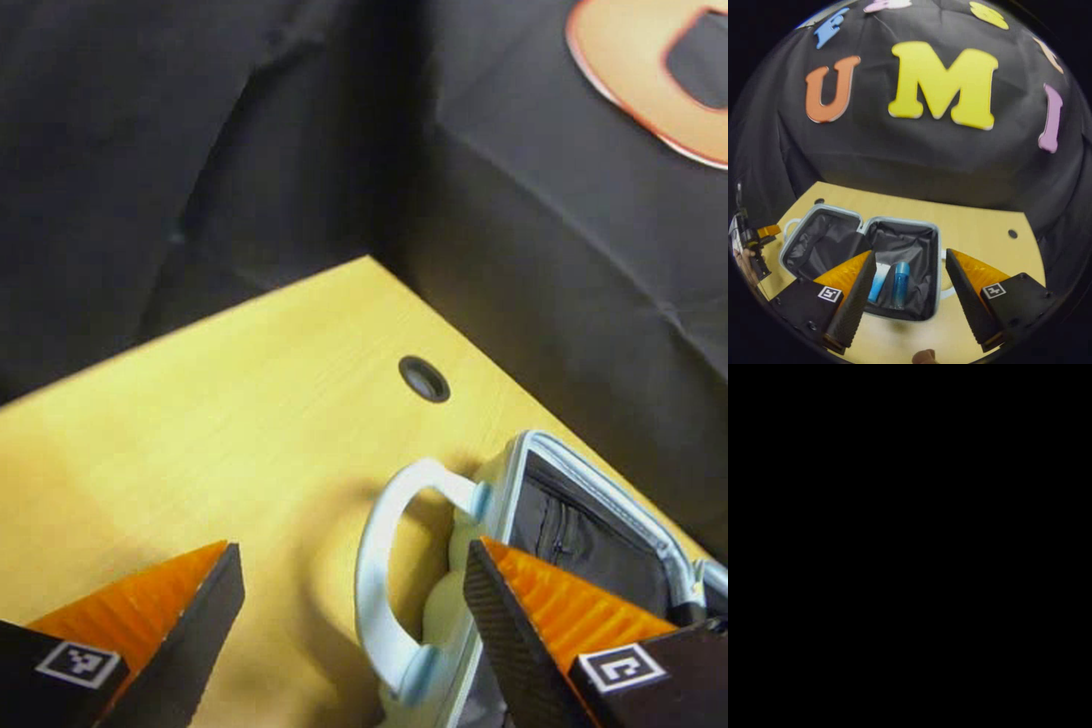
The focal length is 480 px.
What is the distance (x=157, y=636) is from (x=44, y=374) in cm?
55.9

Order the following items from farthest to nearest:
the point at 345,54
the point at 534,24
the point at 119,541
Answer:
the point at 345,54, the point at 534,24, the point at 119,541

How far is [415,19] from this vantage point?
0.35 metres

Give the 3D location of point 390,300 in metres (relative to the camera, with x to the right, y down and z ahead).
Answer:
(0.025, -0.067, 0.431)

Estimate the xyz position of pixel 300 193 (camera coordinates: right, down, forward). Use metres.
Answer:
(-0.071, -0.212, 0.482)

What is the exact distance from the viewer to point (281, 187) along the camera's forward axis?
48.2 centimetres

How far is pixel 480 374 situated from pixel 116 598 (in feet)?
1.31

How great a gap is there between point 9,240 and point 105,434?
1.099 feet

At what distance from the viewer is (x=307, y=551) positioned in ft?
0.63

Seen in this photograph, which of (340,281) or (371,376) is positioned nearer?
(371,376)

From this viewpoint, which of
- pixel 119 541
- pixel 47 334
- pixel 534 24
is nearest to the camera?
pixel 119 541

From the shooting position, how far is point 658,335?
1.354 feet

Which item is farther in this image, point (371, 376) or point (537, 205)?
point (537, 205)

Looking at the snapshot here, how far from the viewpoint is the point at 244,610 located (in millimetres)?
153

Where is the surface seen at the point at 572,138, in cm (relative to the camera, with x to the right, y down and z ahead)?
(19.7, -24.2, 36.4)

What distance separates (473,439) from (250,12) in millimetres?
478

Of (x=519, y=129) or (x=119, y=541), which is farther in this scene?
(x=519, y=129)

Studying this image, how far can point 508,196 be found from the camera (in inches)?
16.21

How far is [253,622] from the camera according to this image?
0.15 meters

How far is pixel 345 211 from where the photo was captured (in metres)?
0.48

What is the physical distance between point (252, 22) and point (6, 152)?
0.862 ft

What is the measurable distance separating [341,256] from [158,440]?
37.1 cm

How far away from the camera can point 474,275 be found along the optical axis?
46.0cm
